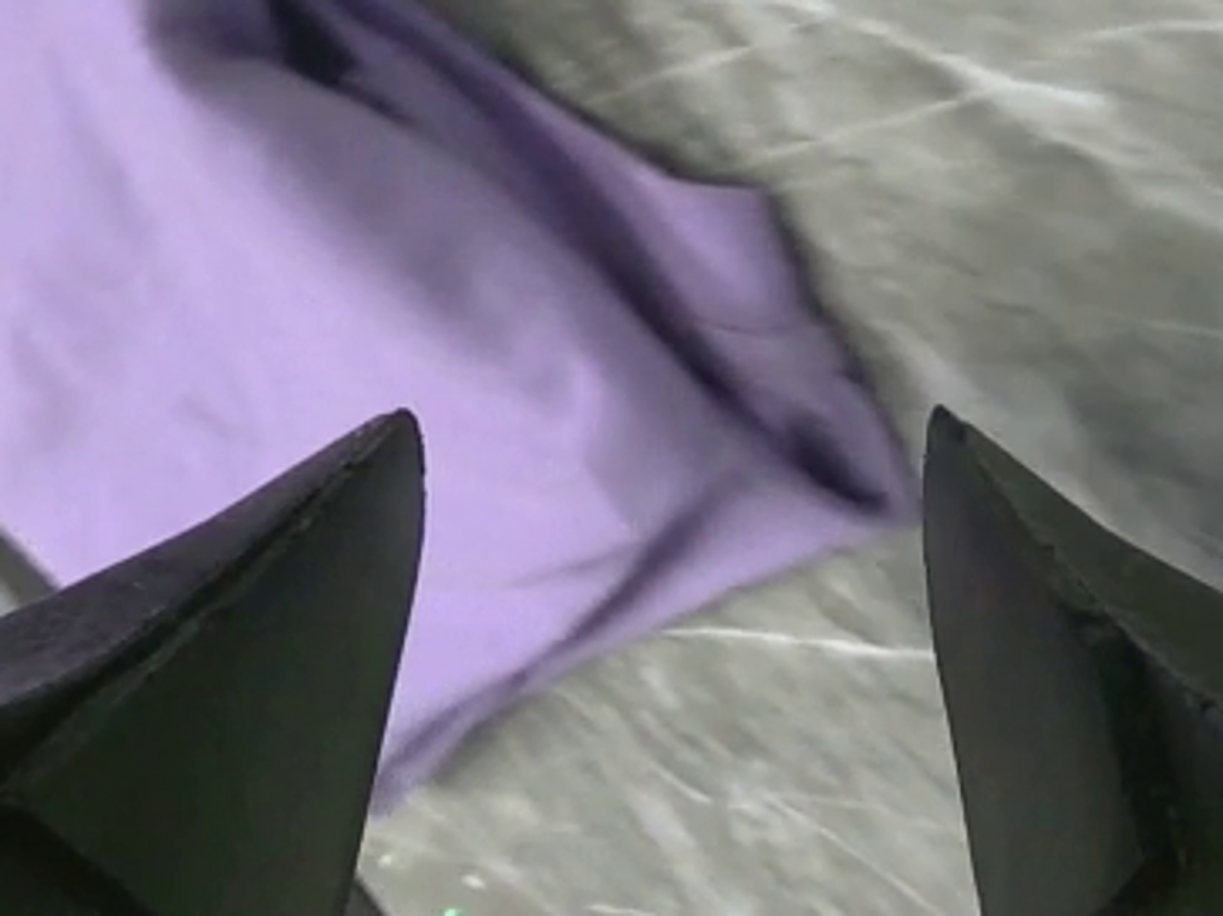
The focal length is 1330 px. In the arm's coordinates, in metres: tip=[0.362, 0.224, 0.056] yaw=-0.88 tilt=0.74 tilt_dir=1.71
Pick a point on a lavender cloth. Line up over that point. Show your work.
Lavender cloth: at (655, 382)
Going straight down, the gripper lands at: (866, 300)
Error right in the picture ~ -0.019 m
Error up in the picture ~ -0.009 m
Picture right, in the arm's axes = (cos(yaw), sin(yaw)) = (cos(-0.88), sin(-0.88)) = (0.637, -0.771)
Picture up, in the arm's axes = (-sin(yaw), cos(yaw)) = (0.771, 0.637)
Move = error right * picture right + error up * picture up = -0.019 * (0.637, -0.771) + (-0.009) * (0.771, 0.637) = (-0.019, 0.009) m
Goal = tip + move = (0.362, 0.224) + (-0.019, 0.009) = (0.343, 0.233) m
Length of the move = sqrt((-0.019)**2 + 0.009**2) = 0.021 m
Lined up before moving (within 0.02 m)? 0.021 >= 0.02, so no
